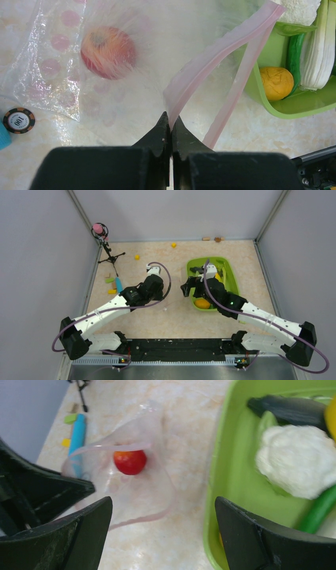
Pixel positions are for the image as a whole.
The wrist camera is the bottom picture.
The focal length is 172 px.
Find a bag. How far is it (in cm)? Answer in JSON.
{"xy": [134, 486], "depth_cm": 41.1}
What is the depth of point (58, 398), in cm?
65.0
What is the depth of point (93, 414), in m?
0.538
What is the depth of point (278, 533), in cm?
7.3
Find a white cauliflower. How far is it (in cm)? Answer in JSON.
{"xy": [297, 459], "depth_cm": 22.6}
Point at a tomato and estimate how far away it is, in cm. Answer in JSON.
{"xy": [130, 461], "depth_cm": 36.3}
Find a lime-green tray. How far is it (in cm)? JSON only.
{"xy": [222, 478], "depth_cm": 30.0}
